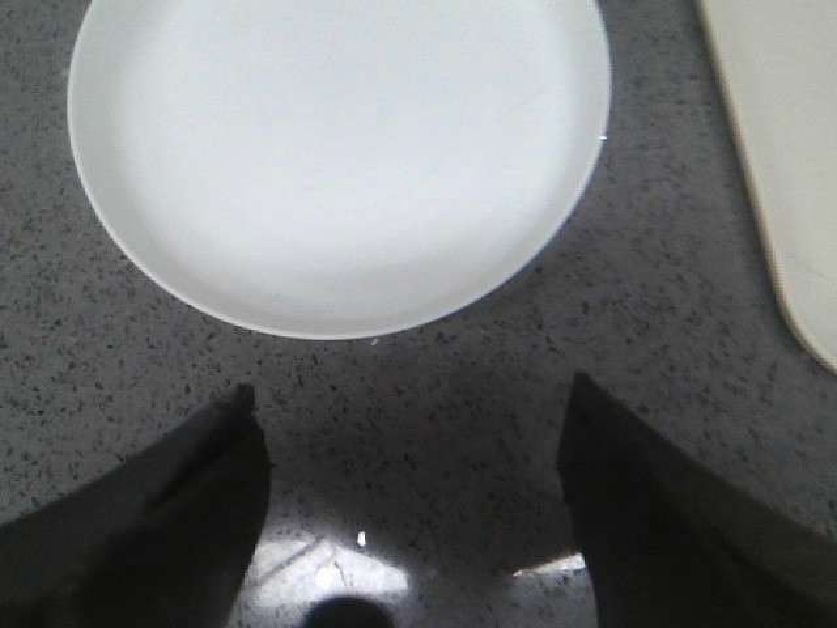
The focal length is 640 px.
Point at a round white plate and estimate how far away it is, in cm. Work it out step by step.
Pixel: (321, 169)
Endpoints: (79, 169), (591, 169)
Apparent size = 591 - 79 = 512 px
True size ≈ 17.0 cm
Distance from the camera = focal length · true size / apparent size = 640 · 17.0 / 512 = 21.2 cm
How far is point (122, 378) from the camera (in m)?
0.218
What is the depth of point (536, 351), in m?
0.210
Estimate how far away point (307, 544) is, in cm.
20.0
